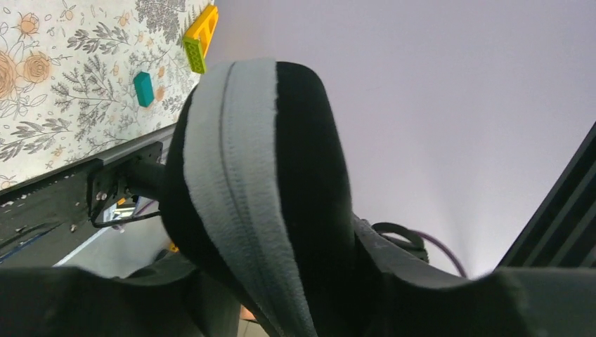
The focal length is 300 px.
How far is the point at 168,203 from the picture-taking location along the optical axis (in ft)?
0.231

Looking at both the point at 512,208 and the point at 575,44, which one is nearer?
the point at 575,44

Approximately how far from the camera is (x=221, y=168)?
7.0cm

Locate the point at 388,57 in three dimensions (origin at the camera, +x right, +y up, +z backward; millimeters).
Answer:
(211, 270, -714)

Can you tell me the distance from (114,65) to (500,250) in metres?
1.028

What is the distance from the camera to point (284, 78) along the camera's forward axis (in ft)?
0.261

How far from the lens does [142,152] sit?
511 mm

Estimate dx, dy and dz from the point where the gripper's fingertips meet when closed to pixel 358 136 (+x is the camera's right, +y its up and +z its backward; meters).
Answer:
(0.155, 0.110, -0.632)

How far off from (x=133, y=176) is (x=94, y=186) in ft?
0.238

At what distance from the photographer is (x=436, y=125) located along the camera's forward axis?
0.760 meters

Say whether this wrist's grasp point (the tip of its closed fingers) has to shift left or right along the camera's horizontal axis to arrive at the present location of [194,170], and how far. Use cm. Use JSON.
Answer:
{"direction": "left", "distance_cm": 2.2}

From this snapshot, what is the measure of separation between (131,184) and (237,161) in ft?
1.594

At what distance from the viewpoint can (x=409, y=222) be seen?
85.7 cm

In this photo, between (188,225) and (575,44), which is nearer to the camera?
(188,225)

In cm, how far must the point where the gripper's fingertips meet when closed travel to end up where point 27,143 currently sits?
30.9

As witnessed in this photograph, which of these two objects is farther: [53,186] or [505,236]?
[505,236]

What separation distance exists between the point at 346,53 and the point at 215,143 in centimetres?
71.3

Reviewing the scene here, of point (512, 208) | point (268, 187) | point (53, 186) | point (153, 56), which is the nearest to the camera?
point (268, 187)

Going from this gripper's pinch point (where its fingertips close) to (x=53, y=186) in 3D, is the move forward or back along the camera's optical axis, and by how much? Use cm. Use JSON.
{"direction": "forward", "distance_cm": 19.3}

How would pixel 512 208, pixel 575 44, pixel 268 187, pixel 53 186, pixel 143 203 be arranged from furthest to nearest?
pixel 512 208
pixel 575 44
pixel 143 203
pixel 53 186
pixel 268 187

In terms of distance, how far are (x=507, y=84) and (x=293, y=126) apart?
0.840 m

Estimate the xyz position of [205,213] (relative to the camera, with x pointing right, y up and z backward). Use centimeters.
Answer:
(-2.2, -1.0, -7.0)

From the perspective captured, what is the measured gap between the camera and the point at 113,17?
1.190 ft

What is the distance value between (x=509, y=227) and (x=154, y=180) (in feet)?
2.990

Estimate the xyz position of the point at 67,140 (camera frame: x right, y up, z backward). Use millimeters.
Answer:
(-270, 37, -347)

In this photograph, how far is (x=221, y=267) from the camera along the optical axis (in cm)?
7.1

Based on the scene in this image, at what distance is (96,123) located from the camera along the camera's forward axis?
1.283 ft
